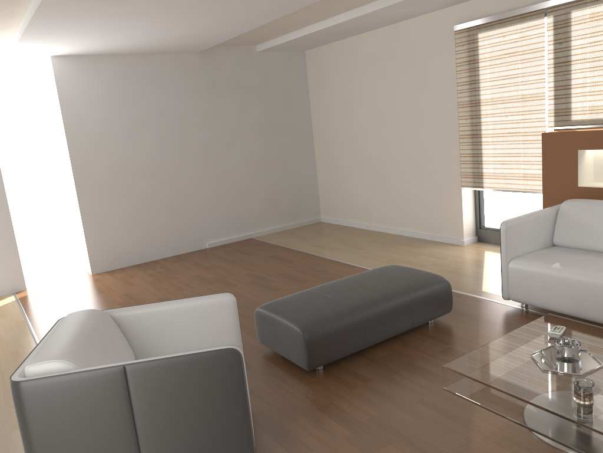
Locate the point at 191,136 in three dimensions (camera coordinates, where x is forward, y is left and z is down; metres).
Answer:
(6.72, 1.42, -1.16)

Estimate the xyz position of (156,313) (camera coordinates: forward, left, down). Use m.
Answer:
(2.75, 0.76, 0.46)

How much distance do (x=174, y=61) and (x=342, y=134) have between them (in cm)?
239

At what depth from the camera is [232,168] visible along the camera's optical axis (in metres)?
7.09

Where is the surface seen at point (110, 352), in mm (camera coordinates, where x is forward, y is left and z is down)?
(2431, 890, 585)

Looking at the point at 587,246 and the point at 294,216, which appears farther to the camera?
the point at 294,216

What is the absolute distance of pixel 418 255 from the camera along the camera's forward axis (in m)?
5.57

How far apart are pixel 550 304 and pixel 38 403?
316cm

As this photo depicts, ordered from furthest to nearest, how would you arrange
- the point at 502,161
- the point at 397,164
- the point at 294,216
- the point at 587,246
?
the point at 294,216, the point at 397,164, the point at 502,161, the point at 587,246

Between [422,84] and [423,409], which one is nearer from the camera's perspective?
[423,409]

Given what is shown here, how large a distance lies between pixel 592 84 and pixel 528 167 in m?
0.91

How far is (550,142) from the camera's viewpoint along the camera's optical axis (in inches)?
182

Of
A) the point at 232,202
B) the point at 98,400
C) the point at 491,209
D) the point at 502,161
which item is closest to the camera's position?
the point at 98,400

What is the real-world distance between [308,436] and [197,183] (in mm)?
4753

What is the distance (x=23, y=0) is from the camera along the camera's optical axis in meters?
3.81

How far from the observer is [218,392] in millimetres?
2135

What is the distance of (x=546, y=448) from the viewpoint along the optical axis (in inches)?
91.0

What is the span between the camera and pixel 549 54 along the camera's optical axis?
4565 millimetres

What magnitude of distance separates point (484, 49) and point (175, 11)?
2.93 m

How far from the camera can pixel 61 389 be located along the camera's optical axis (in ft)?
6.67

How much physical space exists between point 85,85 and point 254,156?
2326mm

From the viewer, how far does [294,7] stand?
4632mm

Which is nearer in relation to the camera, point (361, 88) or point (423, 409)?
point (423, 409)
